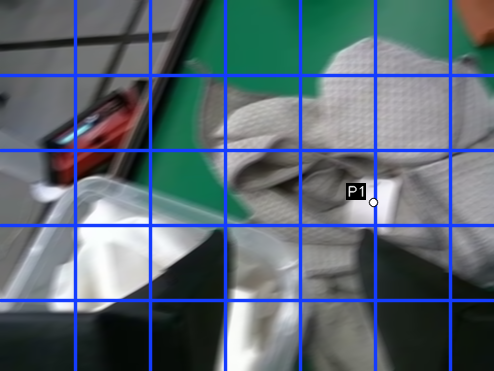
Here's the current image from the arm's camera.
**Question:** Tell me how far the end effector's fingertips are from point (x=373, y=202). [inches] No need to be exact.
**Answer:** 7 inches

